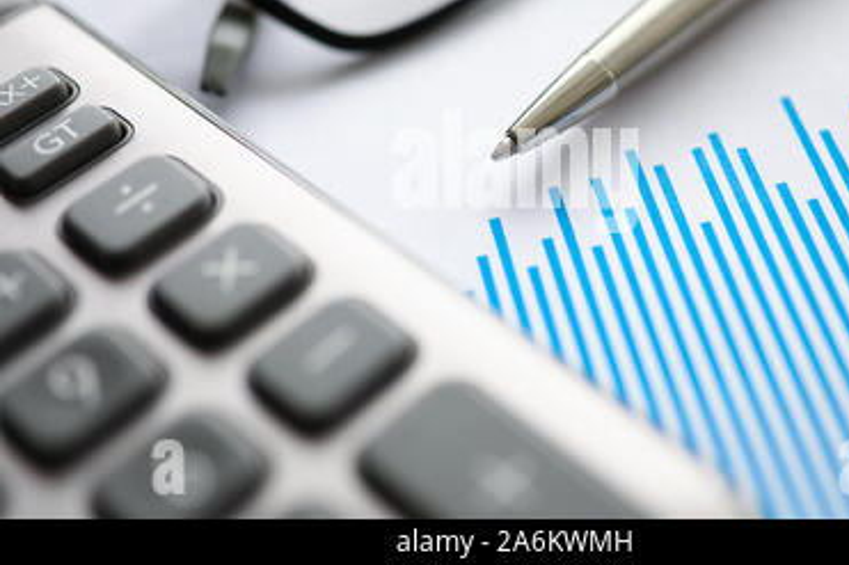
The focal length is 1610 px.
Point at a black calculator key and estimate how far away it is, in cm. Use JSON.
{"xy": [479, 465], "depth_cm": 11.3}
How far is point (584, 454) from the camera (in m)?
0.114
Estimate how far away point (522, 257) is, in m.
0.148
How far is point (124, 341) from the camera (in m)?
0.121
